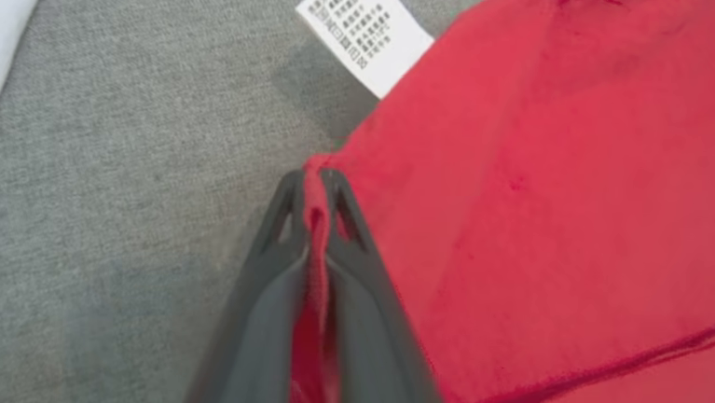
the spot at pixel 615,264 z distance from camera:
180 millimetres
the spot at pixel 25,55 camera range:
120 millimetres
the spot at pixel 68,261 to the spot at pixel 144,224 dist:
22 millimetres
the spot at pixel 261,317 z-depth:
67 millimetres
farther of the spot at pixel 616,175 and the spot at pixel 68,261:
The spot at pixel 616,175
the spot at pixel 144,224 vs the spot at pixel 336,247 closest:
The spot at pixel 336,247
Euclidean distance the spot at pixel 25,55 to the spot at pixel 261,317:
117 millimetres
